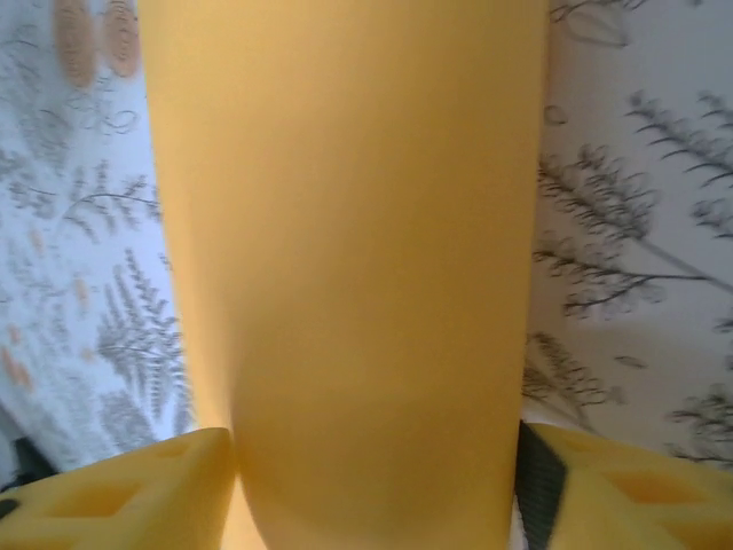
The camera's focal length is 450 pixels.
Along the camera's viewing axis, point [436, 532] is 0.09 metres out.
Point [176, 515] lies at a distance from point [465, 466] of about 0.05 metres.
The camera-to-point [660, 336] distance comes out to 0.08 metres.
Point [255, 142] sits 0.08 metres from the camera.
